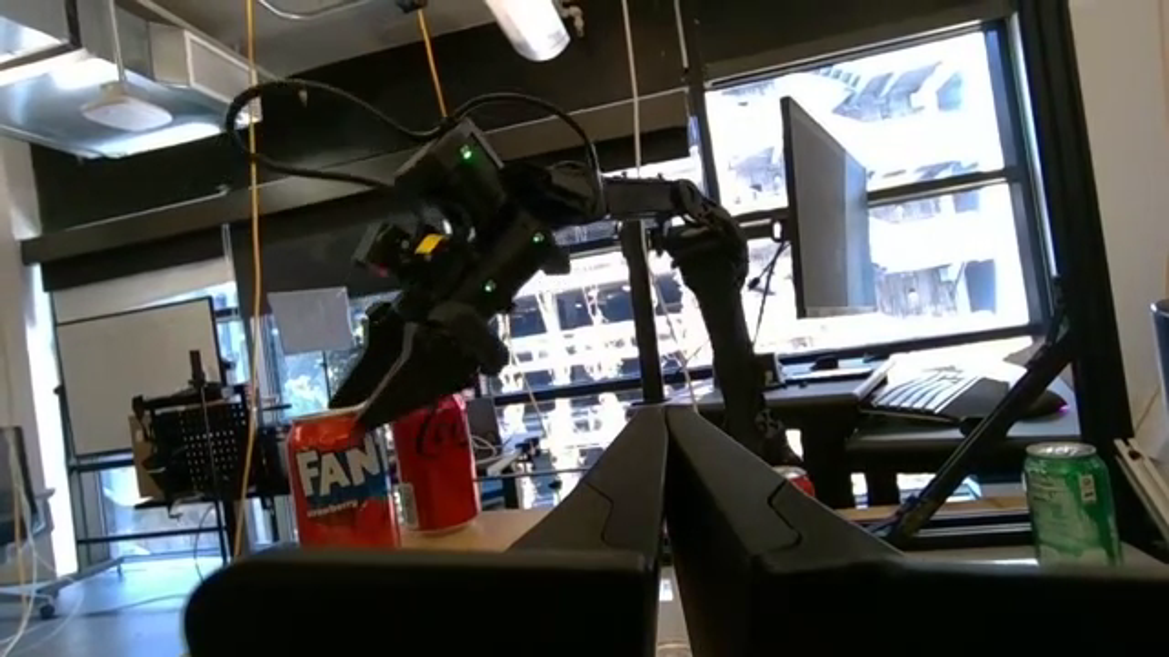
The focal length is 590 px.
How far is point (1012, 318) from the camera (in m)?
3.20
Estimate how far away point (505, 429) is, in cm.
248.2
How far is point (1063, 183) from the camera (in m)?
0.62
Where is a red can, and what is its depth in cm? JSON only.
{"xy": [338, 473], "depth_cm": 39.1}
